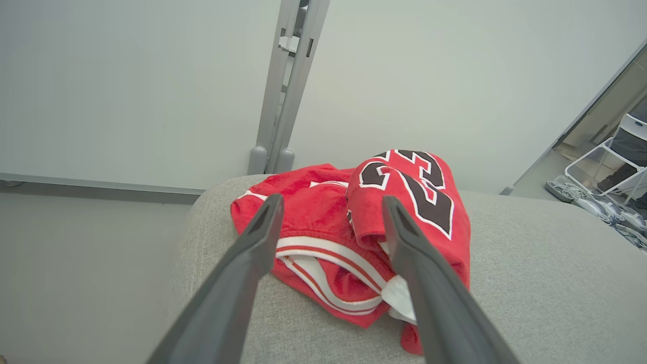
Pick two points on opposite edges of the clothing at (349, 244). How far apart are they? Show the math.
Real size ≈ 15.8 cm
Opposite edges: (314, 299), (412, 151)
Size in pixels = √((412 - 314)² + (299 - 151)²) = 178 px
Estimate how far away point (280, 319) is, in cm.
22.4
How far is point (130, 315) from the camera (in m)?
0.50
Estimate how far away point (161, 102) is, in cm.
53.8
